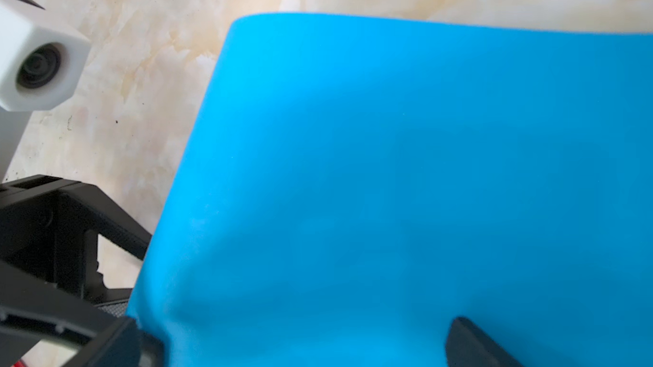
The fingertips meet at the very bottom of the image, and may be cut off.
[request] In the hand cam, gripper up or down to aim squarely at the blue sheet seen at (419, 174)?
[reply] Up.
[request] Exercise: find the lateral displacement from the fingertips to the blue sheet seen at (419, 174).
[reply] Right: 1.5 in.
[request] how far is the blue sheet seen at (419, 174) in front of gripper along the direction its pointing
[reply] Approx. 1.1 in.
